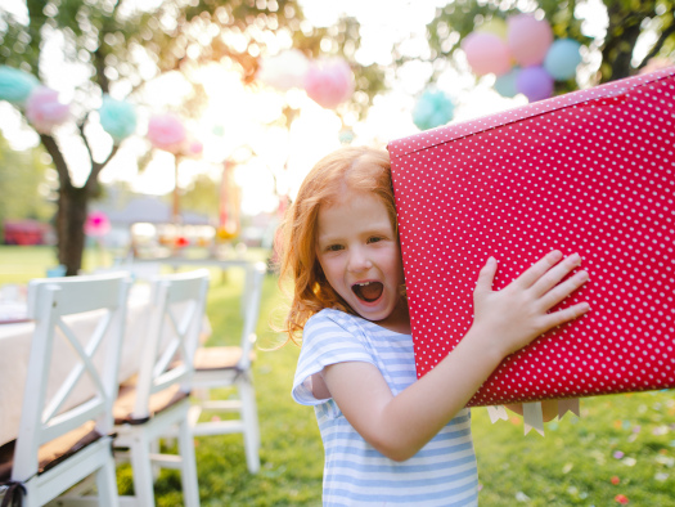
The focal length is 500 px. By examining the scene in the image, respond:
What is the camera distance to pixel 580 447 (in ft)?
10.7

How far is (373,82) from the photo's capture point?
27.3 ft

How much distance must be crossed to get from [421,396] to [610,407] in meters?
3.86

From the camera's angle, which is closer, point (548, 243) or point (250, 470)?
point (548, 243)

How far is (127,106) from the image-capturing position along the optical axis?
216 inches

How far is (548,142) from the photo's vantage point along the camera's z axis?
0.80m

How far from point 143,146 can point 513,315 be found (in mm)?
11282

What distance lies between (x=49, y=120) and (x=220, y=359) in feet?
11.7

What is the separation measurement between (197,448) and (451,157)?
3385 millimetres

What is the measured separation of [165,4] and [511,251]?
820 cm

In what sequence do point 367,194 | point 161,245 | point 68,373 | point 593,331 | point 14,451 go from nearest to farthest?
point 593,331, point 367,194, point 14,451, point 68,373, point 161,245

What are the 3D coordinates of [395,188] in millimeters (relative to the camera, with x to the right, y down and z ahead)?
(104, -116, 890)

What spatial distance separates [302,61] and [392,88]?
86.4 inches

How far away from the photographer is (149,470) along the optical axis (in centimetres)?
233

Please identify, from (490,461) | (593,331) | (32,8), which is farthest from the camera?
(32,8)

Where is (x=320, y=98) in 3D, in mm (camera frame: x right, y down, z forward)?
(-190, -1763, 5678)

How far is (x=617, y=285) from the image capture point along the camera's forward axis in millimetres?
756

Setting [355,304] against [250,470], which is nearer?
[355,304]

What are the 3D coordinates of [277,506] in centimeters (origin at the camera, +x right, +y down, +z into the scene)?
(-34, 142, 281)

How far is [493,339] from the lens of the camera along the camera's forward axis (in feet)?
2.52

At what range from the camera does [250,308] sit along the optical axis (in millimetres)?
3459

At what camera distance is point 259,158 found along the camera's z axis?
49.3 feet

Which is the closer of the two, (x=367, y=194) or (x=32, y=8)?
(x=367, y=194)
